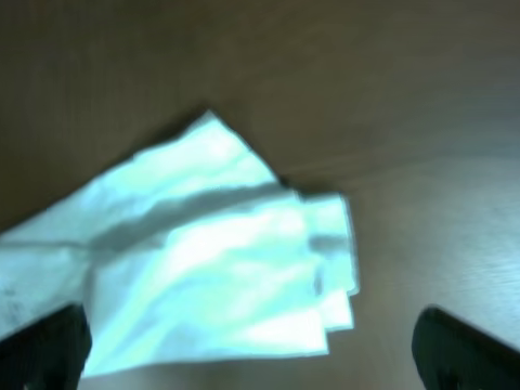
[request] how much left or right till im lined up with the white cloth @ (x=203, y=260)
Measure in mm.
[reply] left: 37
[request] How far forward of the tool tip is the white cloth @ (x=203, y=260), along the tool axis, in mm?
[reply] 149
